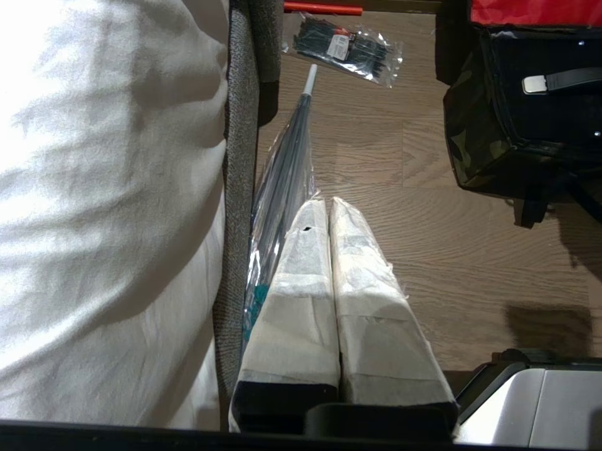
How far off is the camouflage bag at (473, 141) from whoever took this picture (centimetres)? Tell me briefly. Somewhere near 68.3 cm.
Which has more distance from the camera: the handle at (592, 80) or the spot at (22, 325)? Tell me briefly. That's the handle at (592, 80).
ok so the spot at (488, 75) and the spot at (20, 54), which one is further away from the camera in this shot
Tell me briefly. The more distant is the spot at (488, 75).
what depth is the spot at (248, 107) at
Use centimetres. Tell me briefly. That's 51.4 cm.
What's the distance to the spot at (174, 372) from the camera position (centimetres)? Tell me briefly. Around 23.7 cm.
